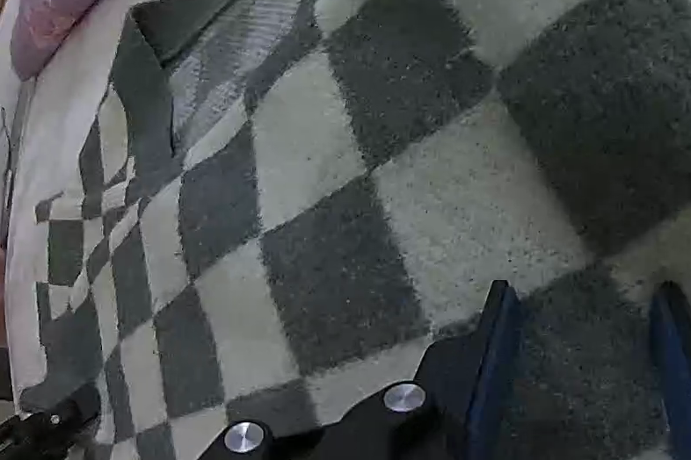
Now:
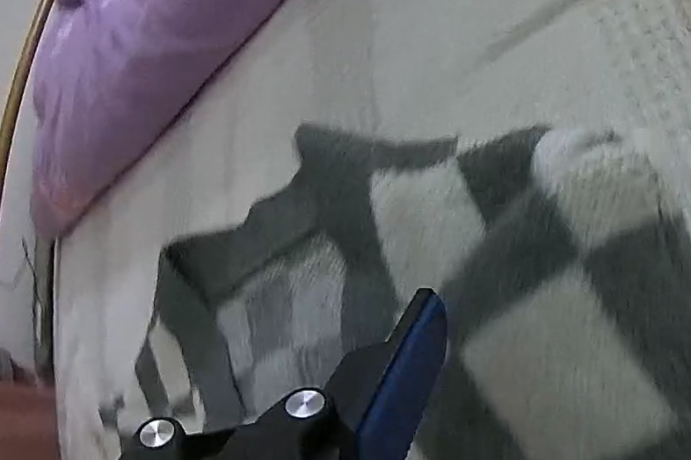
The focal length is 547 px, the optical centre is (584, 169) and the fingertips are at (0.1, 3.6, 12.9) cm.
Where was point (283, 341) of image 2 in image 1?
[228, 75]
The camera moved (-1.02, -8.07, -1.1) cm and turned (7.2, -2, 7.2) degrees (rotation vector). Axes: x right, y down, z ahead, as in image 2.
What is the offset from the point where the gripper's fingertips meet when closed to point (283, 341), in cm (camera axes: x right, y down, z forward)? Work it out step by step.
Same point in image 1: (228, 75)
Lens distortion: too large to triangulate
Depth ≈ 22.9 cm
Right of the camera ≈ -14.8 cm
Down from the camera ≈ 8.5 cm
Offset = (right, down, depth) - fingertips = (-14.8, 8.5, 22.9) - (0.1, 3.6, 12.9) = (-14.9, 4.9, 10.0) cm
Would the fingertips close on that exact spot? no
